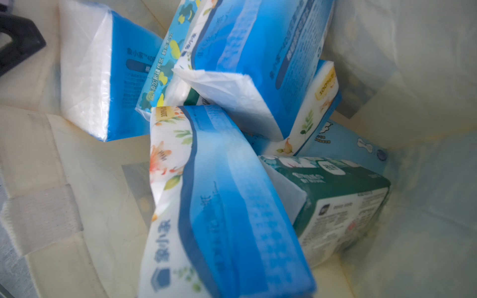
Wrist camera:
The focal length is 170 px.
1. which way from the jaws is the floral blue-and-white tissue pack at (x=110, y=49) in the image, right or left?
A: left
B: right
A: left
2. With the topmost pack at (x=247, y=61) as the goal, is the required motion of the floral blue-and-white tissue pack at (x=110, y=49) to the left or to the right in the image?
A: right
B: left
A: right
3. i need to know: does the floral blue-and-white tissue pack at (x=110, y=49) go farther from the camera or closer to the camera when it's moved to the topmost pack at (x=247, y=61)?
A: closer
B: farther
A: closer
4. Should the gripper move down or up in the image to line up with the topmost pack at (x=247, y=61)?
A: up
B: down
A: up
